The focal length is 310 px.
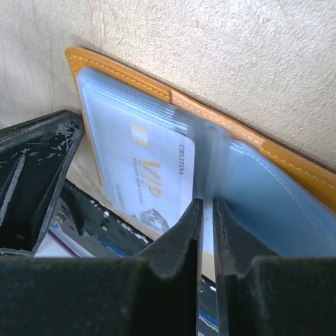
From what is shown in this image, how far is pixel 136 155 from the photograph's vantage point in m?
0.148

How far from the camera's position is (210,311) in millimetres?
256

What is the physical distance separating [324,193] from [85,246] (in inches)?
12.77

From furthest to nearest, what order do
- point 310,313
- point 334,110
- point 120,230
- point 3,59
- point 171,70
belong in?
point 120,230 → point 3,59 → point 171,70 → point 334,110 → point 310,313

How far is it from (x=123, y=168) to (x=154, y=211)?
31 mm

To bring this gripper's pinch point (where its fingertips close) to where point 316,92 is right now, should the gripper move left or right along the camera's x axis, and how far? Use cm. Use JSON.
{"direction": "right", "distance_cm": 2.5}

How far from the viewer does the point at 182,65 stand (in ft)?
0.377

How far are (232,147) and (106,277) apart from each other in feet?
0.280

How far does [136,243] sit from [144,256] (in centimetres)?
18.9

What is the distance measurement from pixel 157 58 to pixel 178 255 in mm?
78

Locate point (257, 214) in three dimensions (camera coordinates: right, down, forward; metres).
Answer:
(0.037, 0.019, 0.121)

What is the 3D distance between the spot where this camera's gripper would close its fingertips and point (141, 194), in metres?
0.039

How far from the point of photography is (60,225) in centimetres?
38.0

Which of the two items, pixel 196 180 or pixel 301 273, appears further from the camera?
pixel 196 180

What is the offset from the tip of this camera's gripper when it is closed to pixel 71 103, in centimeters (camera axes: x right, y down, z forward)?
(-7.5, -5.6, 4.1)

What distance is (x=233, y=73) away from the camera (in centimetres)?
10.2

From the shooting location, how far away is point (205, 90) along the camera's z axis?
0.376ft

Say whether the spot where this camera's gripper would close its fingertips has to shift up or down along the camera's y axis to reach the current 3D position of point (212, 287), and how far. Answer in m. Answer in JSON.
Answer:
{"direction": "down", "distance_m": 0.074}

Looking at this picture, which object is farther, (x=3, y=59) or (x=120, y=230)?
(x=120, y=230)

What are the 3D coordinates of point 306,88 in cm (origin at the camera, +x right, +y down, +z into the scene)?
(4.2, -2.4, 8.8)

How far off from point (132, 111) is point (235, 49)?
0.050 metres

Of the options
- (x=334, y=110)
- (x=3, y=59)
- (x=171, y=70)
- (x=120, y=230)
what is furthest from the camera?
(x=120, y=230)

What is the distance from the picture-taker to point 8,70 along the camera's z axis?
0.707 feet

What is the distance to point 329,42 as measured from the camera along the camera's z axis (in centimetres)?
7.6

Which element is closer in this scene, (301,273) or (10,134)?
(301,273)

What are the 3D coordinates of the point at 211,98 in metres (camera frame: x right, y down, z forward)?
(0.017, -0.027, 0.115)

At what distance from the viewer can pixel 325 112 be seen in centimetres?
8.8
